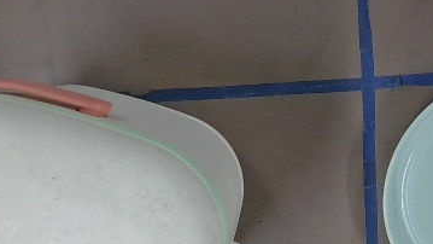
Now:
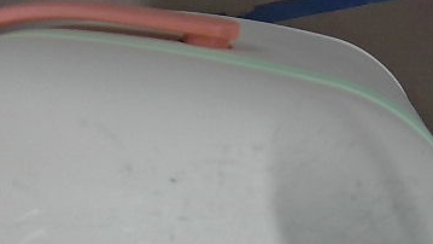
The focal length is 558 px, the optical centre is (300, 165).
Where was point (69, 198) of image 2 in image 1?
out of view
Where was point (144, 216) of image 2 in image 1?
[36, 195]
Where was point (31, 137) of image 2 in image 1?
out of view
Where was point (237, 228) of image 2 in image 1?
[83, 207]
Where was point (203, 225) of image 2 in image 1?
[66, 203]
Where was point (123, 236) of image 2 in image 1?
[24, 205]
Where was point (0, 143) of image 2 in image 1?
out of view
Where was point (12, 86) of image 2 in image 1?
out of view
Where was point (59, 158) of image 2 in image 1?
out of view
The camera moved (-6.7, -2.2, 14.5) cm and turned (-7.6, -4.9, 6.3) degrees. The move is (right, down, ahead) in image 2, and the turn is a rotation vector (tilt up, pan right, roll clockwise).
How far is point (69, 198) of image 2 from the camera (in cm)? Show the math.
In image 1: out of view, so can't triangulate
Depth by eye ≈ 14.2 cm
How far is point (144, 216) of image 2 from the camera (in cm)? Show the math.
In image 1: (36, 195)
Lens distortion: small
Without the rotation = (36, 195) rotated by (7.6, 4.9, -6.3) degrees = (93, 146)
Disparity in y = 146 - 216 = -70 px
Pixels from centre = 146 - 165 = -19 px
Depth = (focal length · move down - pixels from centre · move ahead) / disparity = (558 · (-2.2) - (-19) · 14.5) / (-70) = (-1227.6 - (-275.5)) / (-70) = -952.1 / (-70) = 13.6 cm
